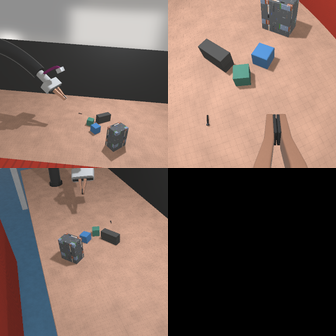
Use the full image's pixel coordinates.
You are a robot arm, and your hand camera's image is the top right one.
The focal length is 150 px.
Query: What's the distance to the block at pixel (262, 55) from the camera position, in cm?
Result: 30.4 centimeters
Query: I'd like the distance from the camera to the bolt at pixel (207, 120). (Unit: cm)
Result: 28.7 centimeters
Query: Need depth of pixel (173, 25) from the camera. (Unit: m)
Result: 0.462 meters
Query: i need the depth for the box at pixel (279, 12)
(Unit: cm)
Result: 31.4 centimeters
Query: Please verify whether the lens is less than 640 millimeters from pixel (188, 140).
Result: Yes
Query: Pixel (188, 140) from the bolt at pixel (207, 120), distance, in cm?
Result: 6.2 centimeters
